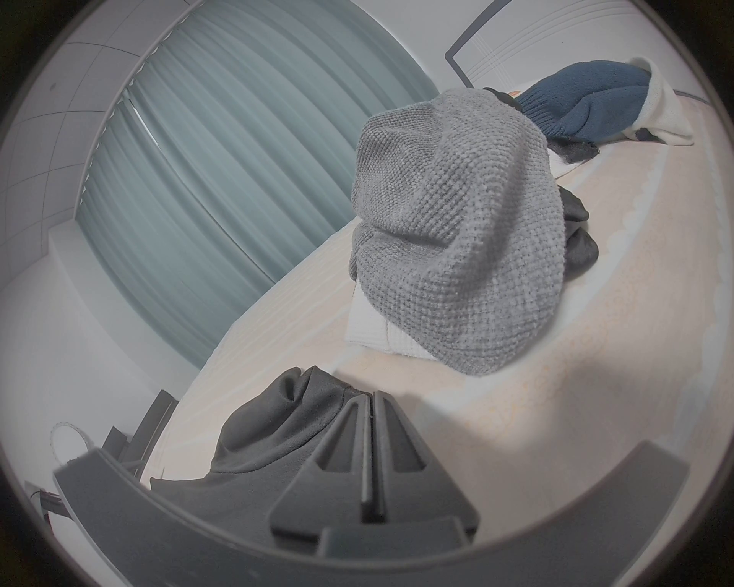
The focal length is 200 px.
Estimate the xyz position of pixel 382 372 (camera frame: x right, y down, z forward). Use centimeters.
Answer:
(1.0, 5.1, 12.3)

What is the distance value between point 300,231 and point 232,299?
0.82 m

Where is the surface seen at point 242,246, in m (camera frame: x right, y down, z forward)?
(-0.874, -0.334, 1.231)

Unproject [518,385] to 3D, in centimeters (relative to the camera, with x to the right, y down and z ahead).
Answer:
(6.4, 3.9, 6.6)

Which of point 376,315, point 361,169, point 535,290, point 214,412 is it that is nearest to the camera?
point 535,290

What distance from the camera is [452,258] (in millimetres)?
61

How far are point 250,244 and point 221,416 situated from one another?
49.87 inches

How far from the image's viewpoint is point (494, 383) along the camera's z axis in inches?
2.91

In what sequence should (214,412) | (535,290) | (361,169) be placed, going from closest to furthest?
(535,290) → (361,169) → (214,412)

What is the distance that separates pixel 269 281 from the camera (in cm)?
135.7

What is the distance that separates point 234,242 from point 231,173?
47.3 cm

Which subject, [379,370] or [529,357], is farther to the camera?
[379,370]

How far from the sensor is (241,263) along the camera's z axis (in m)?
1.29

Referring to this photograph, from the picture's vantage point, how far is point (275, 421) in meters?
0.12

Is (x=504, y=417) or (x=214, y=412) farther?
(x=214, y=412)

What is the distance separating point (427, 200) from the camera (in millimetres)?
74

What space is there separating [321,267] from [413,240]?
0.46m

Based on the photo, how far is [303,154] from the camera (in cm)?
100.5

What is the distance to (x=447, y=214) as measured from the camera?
0.228 ft

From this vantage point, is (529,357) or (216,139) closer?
(529,357)

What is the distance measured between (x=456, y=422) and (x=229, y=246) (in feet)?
5.21

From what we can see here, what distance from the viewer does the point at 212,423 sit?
0.778ft

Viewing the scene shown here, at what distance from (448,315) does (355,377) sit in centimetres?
9.4
